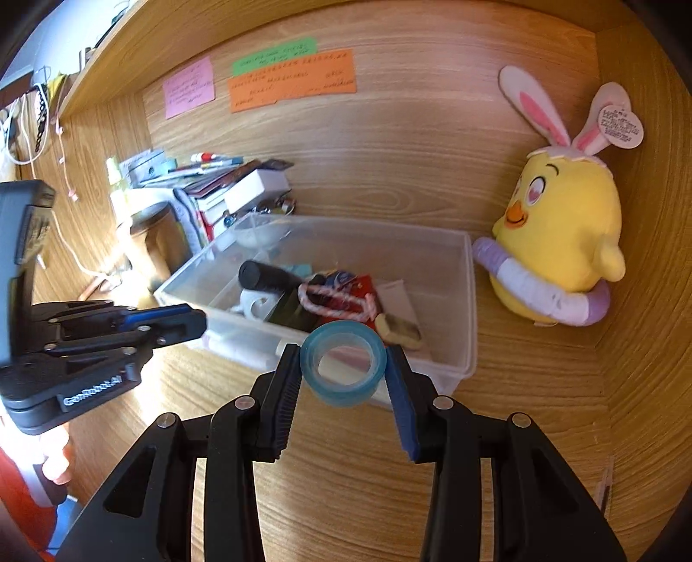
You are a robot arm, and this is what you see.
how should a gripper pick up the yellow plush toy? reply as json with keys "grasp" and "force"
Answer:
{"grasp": "close around the middle of the round body, not the ears or the tag", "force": "gentle to moderate, it's soft and will squish"}
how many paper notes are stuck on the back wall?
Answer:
three or so, some may overlap
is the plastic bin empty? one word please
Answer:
no
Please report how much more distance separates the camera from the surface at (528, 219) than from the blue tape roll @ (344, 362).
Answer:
about 2.6cm
